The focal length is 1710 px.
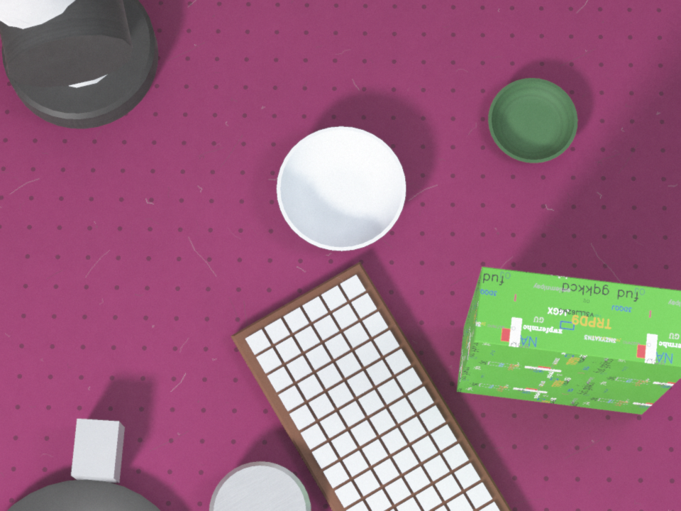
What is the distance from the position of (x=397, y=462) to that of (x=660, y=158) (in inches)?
14.26

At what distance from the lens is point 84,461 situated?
1429 mm

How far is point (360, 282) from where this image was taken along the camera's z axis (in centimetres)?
148.6

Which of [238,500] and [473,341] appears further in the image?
[238,500]

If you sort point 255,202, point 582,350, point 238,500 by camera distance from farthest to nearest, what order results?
point 255,202 > point 238,500 > point 582,350

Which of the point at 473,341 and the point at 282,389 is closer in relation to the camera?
the point at 473,341

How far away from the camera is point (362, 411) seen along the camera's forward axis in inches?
57.43

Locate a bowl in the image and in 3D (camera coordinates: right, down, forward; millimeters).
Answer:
(533, 120), at (173, -121, 1531)

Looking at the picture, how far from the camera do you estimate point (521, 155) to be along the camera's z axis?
4.971 feet

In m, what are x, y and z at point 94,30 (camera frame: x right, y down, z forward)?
(-0.197, -0.180, 1.366)

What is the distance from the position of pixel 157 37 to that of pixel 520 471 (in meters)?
0.509

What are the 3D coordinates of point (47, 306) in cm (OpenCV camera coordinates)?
(-25.7, 4.5, 149.8)

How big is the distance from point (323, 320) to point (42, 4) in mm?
362

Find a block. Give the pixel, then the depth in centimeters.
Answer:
[98, 450], 143.1 centimeters

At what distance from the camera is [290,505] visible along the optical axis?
1419mm

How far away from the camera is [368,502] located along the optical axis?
4.714 ft

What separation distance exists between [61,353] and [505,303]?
43.1 cm

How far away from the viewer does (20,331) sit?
1493 mm

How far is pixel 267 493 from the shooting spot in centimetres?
142.2
